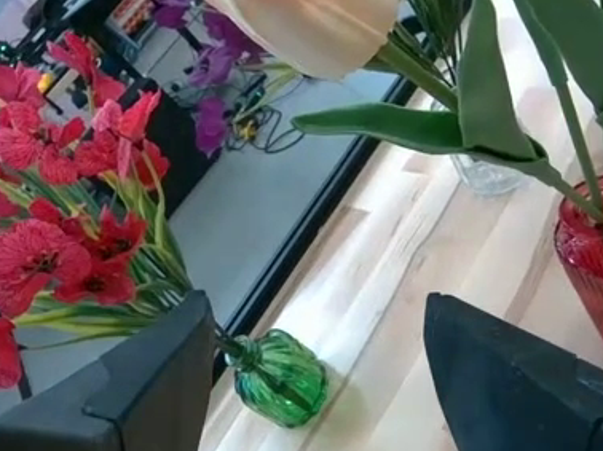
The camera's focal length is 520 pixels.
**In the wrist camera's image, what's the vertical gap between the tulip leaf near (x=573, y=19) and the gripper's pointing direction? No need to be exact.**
6 cm up.

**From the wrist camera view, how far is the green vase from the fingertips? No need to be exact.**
~31 cm.

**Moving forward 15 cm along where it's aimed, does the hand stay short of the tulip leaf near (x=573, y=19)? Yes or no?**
No.

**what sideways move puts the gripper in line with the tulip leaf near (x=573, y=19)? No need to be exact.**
8 cm to the right.

